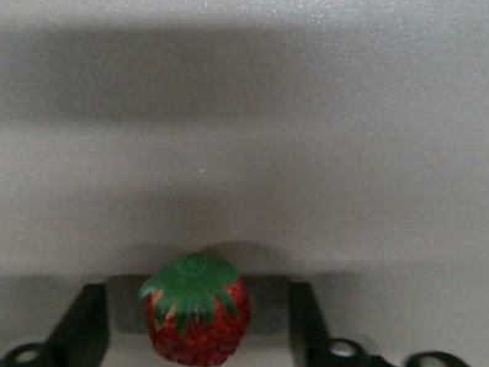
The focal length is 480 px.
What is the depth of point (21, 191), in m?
0.149
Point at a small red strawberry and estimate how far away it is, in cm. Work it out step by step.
Location: (195, 298)
Edges: (184, 255), (210, 366)
Apparent span = sqrt((210 - 184)^2 + (366 - 255)^2) = 114 px
Physical span ≈ 3.4 cm
Distance = focal length * physical span / apparent span = 480 * 3.4 / 114 = 14.3 cm
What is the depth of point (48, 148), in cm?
14.6
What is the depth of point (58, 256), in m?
0.154
